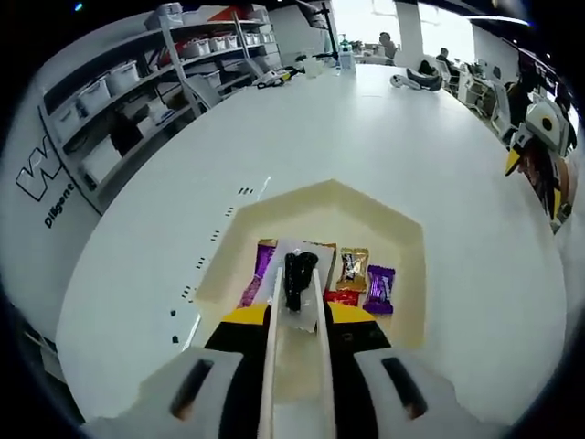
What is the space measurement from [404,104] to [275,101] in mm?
436

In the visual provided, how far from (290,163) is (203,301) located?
0.792 ft

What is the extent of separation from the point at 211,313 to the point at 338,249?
136mm

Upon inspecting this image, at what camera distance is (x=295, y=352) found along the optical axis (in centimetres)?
13.0

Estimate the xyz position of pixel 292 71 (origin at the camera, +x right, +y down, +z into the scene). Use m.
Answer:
(-0.024, -0.800, 0.829)

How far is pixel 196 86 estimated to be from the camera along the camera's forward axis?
3.474ft

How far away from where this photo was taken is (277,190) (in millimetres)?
270

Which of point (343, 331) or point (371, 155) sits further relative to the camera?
point (371, 155)

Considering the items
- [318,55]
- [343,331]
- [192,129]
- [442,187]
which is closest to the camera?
[343,331]

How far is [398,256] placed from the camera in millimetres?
166

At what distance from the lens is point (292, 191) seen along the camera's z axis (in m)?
0.214

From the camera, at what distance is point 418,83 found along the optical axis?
531 mm

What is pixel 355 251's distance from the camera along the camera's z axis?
0.175 m

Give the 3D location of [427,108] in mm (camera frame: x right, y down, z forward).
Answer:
(389, -328, 405)

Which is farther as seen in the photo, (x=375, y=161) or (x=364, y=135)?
(x=364, y=135)

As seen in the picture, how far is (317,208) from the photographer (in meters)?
0.218

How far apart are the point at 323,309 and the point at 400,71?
4.765 ft

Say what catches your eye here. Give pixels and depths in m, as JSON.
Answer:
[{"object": "dark wrapped candy", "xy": [297, 275], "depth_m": 0.151}, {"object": "cream tray", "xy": [403, 233], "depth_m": 0.163}]
